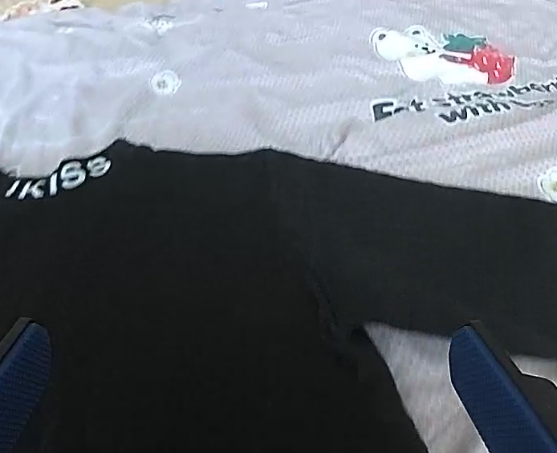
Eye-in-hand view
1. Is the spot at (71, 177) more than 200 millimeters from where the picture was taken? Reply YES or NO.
YES.
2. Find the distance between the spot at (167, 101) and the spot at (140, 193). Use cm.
14.2 centimeters.
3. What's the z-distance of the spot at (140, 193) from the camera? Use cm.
34.8 centimeters.
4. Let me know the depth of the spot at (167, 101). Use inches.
17.8 inches.
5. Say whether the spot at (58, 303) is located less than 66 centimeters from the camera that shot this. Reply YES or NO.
YES.
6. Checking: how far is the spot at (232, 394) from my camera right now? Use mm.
230 millimeters.
